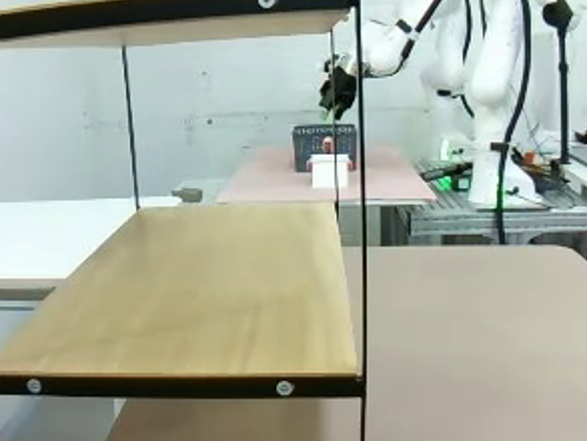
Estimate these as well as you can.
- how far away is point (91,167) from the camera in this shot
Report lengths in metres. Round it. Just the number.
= 3.5
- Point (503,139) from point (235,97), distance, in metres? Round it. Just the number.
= 1.9
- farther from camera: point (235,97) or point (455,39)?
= point (235,97)
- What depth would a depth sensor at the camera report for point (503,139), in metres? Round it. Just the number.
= 2.0
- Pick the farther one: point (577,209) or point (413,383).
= point (577,209)
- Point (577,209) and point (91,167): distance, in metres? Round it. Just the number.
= 2.3
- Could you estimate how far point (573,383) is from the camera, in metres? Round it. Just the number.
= 0.7
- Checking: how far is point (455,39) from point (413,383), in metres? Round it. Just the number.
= 2.2
